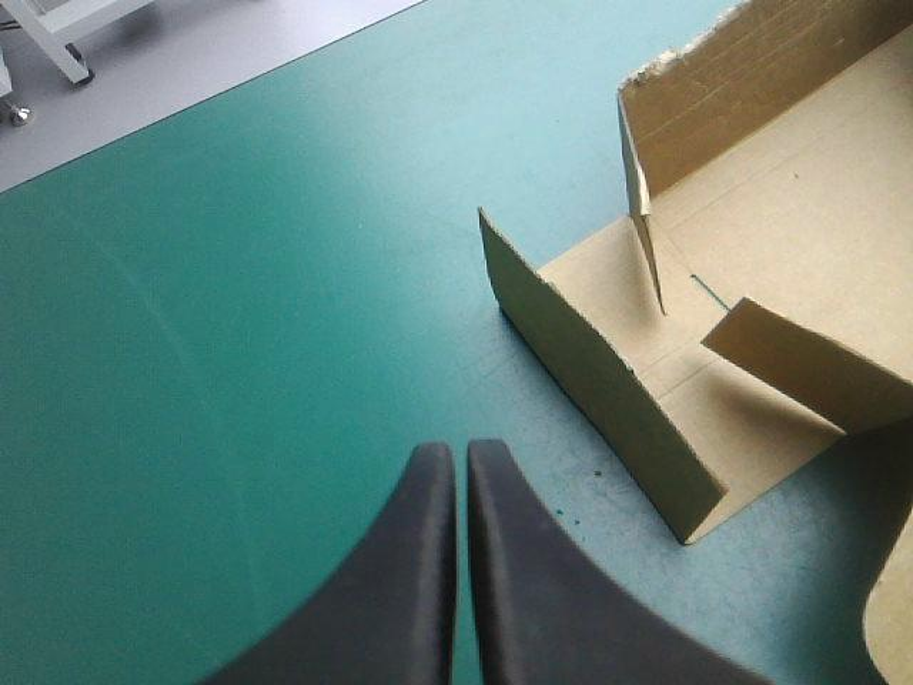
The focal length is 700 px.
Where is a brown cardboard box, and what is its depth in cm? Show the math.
Location: (728, 328)
Edges: (650, 66), (882, 428)
Span in the image = sqrt((882 - 650)^2 + (428 - 66)^2) = 430 px
Real span ≈ 20.9 cm
Depth = focal length * real span / span in the image = 700 * 20.9 / 430 = 34.0 cm
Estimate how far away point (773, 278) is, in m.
0.41
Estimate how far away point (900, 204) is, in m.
0.42
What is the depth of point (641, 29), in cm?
52.6
